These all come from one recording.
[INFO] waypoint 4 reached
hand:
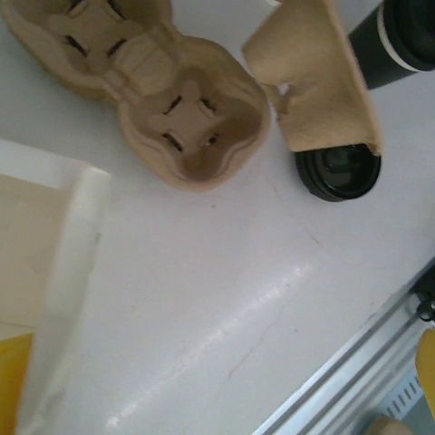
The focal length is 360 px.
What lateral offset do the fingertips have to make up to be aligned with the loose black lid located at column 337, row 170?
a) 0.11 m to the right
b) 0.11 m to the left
a) 0.11 m to the right

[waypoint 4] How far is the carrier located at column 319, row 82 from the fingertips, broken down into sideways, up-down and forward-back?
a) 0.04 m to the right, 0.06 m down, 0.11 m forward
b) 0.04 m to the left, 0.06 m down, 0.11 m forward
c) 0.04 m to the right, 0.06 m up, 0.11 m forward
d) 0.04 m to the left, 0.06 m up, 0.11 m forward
c) 0.04 m to the right, 0.06 m up, 0.11 m forward

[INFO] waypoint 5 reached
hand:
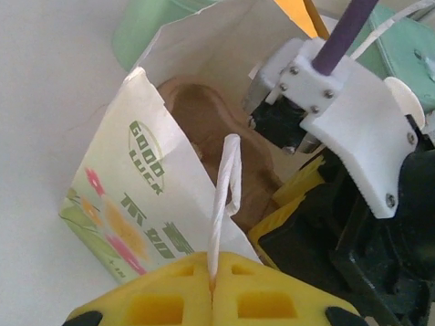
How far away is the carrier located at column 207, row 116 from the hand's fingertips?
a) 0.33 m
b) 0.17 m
b) 0.17 m

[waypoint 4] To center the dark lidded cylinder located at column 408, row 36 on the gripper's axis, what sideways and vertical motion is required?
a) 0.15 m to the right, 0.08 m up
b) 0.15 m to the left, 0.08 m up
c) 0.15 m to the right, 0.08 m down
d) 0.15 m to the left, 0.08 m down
a) 0.15 m to the right, 0.08 m up

